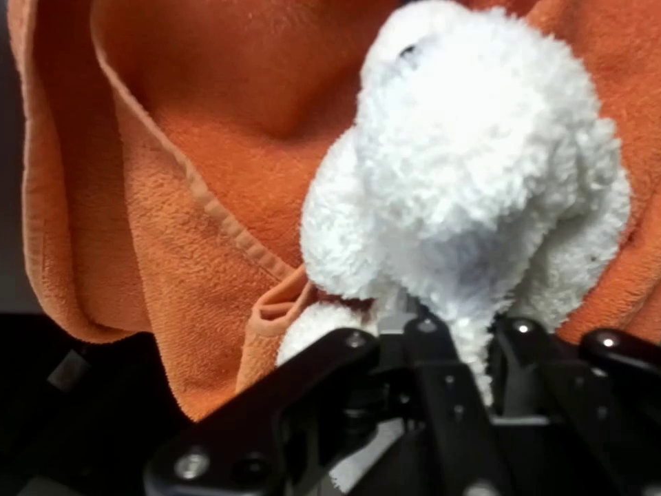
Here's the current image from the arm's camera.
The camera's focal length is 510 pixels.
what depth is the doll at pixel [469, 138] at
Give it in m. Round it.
0.12
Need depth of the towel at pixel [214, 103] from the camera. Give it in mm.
212
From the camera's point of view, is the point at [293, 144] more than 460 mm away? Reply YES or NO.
NO.
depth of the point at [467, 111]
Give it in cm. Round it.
13
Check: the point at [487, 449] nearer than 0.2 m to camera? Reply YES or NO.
YES.
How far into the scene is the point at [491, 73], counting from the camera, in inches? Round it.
5
